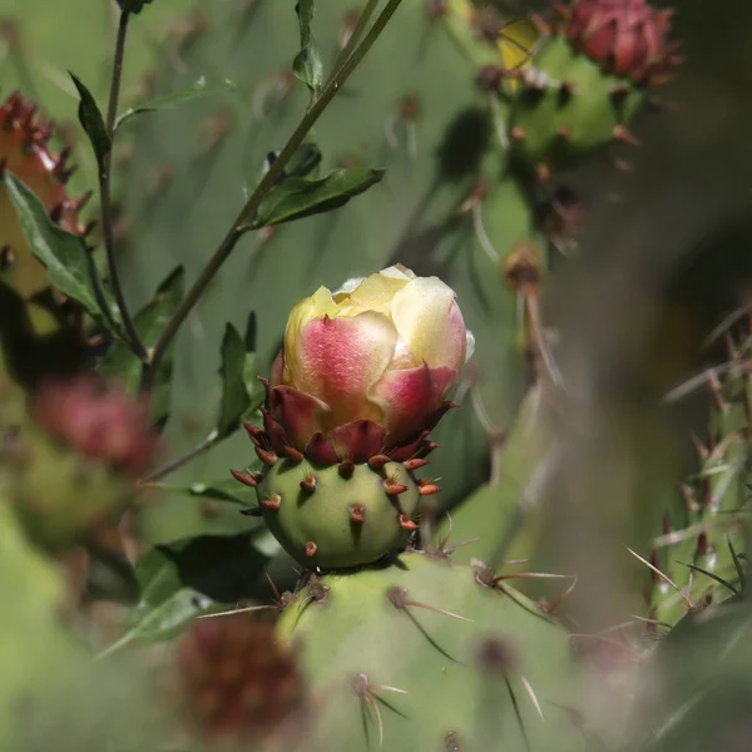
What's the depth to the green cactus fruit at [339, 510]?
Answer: 30.4 centimeters.
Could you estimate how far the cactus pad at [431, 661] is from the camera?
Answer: 30.8 centimeters.
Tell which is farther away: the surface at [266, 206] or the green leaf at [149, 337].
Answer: The green leaf at [149, 337].
